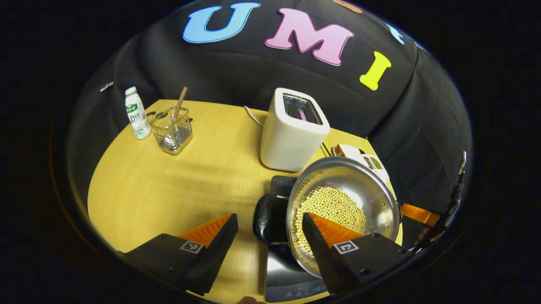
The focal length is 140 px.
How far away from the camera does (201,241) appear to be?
0.241 ft

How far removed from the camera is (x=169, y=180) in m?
0.26

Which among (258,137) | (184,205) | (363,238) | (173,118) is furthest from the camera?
(258,137)

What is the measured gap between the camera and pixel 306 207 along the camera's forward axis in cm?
22.3

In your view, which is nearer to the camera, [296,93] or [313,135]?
[313,135]

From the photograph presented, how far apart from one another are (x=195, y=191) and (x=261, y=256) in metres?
0.21

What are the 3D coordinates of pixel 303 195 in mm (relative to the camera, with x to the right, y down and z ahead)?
(62, 85, 233)

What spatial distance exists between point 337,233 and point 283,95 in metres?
0.38

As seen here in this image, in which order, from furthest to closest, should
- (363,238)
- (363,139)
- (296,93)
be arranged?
(363,139) > (296,93) > (363,238)

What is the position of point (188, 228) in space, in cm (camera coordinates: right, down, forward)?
(-16.3, 16.8, 19.6)

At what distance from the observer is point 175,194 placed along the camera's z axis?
23.9cm

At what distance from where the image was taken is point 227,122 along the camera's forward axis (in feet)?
1.53

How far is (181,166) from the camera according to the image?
294mm

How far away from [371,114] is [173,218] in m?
1.13

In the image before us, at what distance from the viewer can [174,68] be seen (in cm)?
39.7

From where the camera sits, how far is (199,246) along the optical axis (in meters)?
0.06

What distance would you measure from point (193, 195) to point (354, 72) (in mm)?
889

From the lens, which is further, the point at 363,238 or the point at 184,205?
the point at 184,205

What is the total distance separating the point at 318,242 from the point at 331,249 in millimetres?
20

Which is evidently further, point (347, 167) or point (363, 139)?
point (363, 139)

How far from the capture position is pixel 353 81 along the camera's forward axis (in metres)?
0.52

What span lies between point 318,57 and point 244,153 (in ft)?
1.90

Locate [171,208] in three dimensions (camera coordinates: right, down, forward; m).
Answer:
(-0.210, 0.132, 0.212)
